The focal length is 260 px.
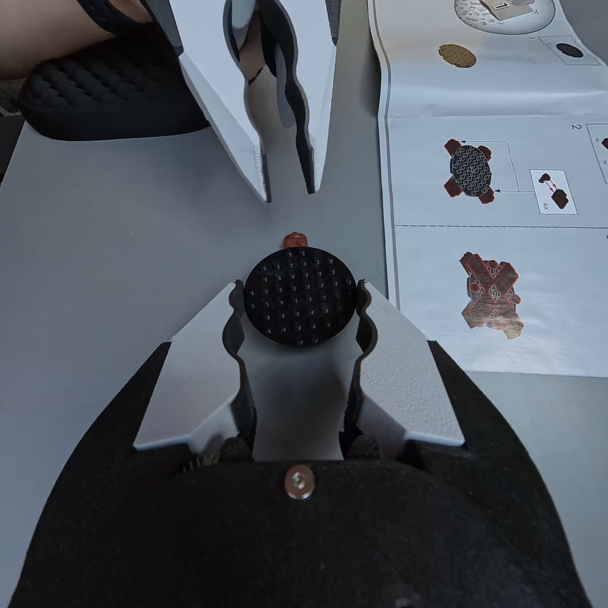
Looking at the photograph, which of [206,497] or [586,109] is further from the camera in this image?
[586,109]

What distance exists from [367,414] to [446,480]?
0.071ft

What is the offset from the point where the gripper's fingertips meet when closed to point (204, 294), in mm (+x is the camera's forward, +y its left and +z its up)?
(15, 64, -7)

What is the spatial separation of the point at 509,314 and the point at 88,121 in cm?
33.6

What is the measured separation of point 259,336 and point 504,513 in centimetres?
12.9

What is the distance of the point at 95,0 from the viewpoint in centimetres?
18.9

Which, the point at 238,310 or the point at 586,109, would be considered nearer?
the point at 238,310

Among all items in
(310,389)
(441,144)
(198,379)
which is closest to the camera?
(198,379)

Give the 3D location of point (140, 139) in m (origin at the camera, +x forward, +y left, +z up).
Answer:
(0.213, 0.137, 0.137)

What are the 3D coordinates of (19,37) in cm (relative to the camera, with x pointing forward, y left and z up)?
(20.8, 23.2, 21.7)

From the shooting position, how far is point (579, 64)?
19.9 cm

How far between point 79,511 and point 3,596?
0.538 feet

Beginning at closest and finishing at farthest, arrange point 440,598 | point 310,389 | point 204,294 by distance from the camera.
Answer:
point 440,598 → point 310,389 → point 204,294

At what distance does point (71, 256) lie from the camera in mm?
182

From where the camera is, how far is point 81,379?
155mm

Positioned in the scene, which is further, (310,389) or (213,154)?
(213,154)

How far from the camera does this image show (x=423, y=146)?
195mm

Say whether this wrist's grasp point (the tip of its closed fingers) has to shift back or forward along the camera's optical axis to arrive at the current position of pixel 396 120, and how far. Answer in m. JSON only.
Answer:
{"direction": "forward", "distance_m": 0.051}

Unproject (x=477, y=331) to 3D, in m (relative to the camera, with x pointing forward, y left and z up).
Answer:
(0.152, -0.103, -0.016)

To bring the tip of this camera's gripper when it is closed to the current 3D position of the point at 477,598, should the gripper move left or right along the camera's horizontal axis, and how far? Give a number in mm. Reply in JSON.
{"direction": "right", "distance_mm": 27}

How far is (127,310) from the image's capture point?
16.8 cm

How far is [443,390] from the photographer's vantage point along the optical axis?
0.238 feet

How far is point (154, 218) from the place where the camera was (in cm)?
18.9

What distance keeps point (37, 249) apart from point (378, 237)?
0.801 feet

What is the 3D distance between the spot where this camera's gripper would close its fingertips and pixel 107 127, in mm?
211

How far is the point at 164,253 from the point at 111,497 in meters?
0.159

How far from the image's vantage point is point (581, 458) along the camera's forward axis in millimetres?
130
